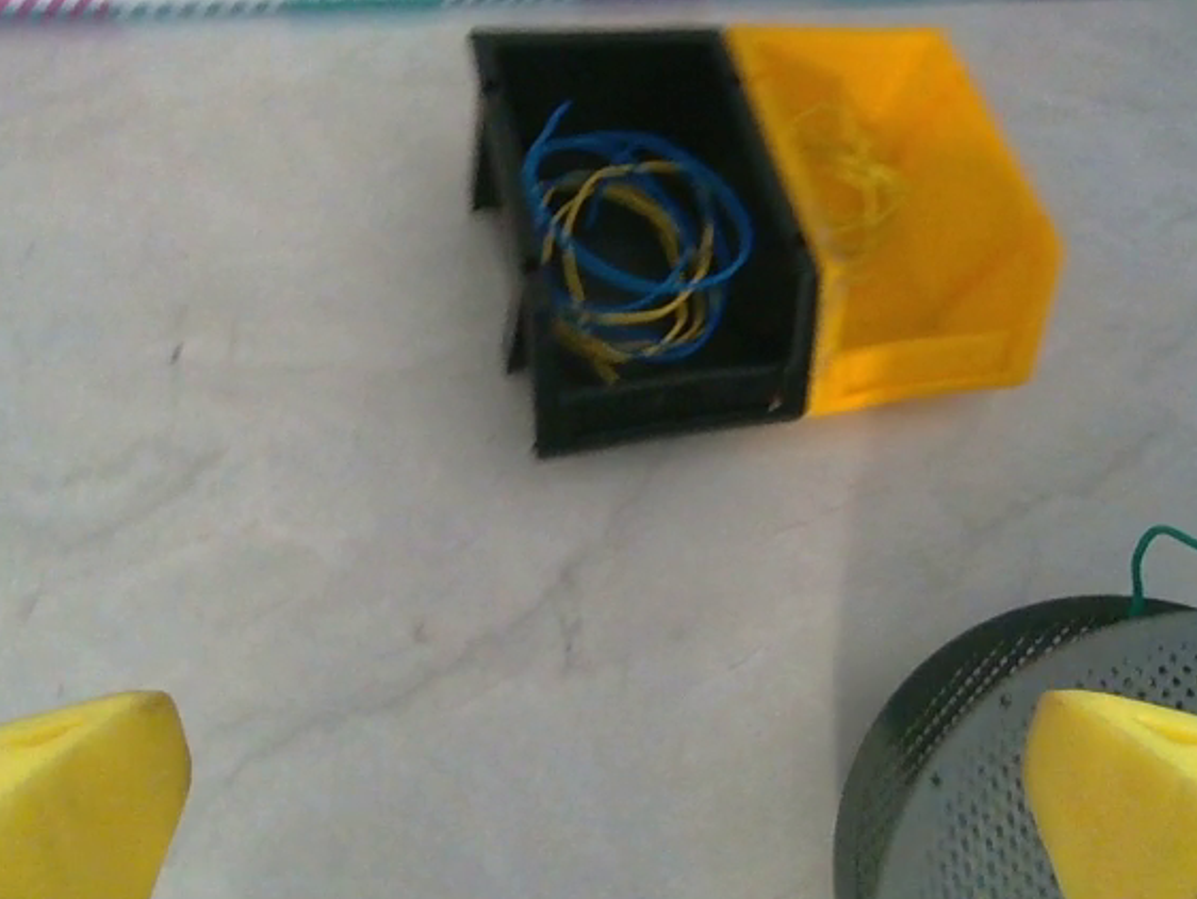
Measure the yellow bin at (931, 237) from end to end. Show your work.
Actual size ≈ 18.1 cm
Edge pixels: (870, 31), (947, 389)
Apparent size = √((947 - 870)² + (389 - 31)²) = 366 px
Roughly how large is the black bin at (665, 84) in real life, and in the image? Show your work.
Actual size ≈ 17.9 cm
Edge pixels: (612, 33), (672, 431)
Apparent size = √((672 - 612)² + (431 - 33)²) = 402 px
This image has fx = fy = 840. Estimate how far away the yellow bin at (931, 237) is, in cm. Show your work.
Depth = focal length × actual size / apparent size = 840 × 18.1 / 366 = 41.5 cm
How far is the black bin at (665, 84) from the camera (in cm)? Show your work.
Depth = focal length × actual size / apparent size = 840 × 17.9 / 402 = 37.4 cm
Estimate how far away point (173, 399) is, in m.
0.34
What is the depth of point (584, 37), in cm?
36.7
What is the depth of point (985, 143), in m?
0.39
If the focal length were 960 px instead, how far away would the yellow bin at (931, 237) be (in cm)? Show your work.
Depth = focal length × actual size / apparent size = 960 × 18.1 / 366 = 47.5 cm
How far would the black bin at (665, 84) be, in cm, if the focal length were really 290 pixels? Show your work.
Depth = focal length × actual size / apparent size = 290 × 17.9 / 402 = 12.9 cm
